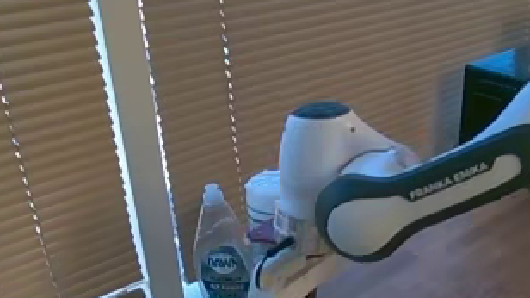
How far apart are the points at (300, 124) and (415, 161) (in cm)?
14.2
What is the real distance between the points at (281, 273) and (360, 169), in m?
0.169
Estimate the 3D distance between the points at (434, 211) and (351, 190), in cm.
8.8
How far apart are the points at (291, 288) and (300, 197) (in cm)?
12.2
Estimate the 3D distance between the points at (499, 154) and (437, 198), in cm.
7.6
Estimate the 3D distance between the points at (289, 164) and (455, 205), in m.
0.216
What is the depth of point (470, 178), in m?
0.693
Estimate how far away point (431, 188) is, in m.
0.703
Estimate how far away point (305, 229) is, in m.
0.850
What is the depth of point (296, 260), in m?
0.865
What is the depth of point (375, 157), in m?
0.790
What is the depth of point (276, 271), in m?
0.837
